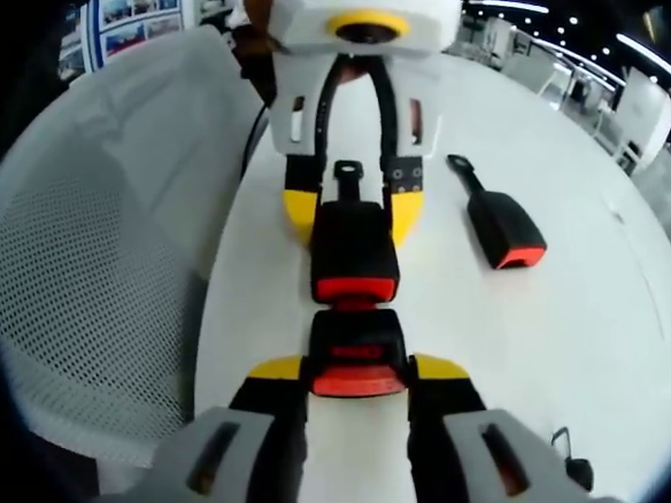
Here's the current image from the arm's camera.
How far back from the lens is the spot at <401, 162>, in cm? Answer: 13.4 cm
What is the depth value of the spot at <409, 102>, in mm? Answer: 113 mm
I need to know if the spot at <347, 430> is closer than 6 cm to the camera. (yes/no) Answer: No
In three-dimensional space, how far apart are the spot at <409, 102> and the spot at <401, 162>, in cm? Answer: 3.7 cm
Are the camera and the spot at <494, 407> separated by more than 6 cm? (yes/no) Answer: Yes
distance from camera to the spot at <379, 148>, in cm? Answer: 25.4 cm
